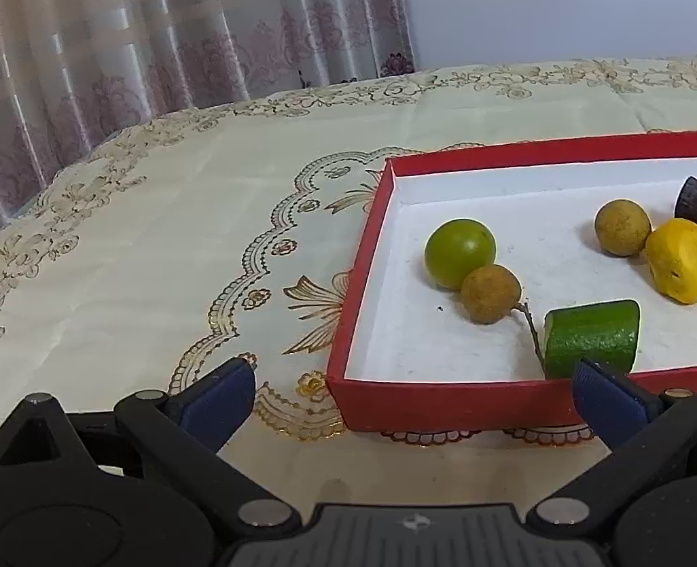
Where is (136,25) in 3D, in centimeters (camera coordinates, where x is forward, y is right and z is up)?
(76.0, -39.1, 43.9)

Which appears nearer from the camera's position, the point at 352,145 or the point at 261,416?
the point at 261,416

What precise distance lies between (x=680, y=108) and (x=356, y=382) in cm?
41.2

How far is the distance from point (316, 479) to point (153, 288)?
0.20 metres

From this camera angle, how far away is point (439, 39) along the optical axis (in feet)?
3.96

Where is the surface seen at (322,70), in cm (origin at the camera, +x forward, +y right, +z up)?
(115.4, -7.3, 51.0)

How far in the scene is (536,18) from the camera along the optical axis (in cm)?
102.2

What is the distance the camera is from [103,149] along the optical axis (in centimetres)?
64.5

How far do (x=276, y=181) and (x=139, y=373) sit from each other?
0.693ft

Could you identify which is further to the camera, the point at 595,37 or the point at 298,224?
the point at 595,37

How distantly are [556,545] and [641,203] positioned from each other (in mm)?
282

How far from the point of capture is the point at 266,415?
0.734 feet

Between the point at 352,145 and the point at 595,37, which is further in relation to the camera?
the point at 595,37

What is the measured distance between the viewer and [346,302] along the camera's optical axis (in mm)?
225

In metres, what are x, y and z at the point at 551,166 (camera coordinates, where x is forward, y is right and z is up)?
(0.303, 0.130, 0.074)

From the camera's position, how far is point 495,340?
22.5 centimetres

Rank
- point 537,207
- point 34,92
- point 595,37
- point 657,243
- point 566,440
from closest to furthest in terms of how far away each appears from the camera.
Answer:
point 566,440 < point 657,243 < point 537,207 < point 34,92 < point 595,37

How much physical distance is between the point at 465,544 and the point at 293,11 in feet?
3.82

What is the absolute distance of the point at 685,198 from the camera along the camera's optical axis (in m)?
0.23

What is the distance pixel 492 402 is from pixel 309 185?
0.873ft

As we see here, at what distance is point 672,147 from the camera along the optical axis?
11.01 inches

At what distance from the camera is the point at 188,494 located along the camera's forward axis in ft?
0.23

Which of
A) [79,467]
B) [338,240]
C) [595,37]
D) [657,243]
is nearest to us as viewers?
[79,467]
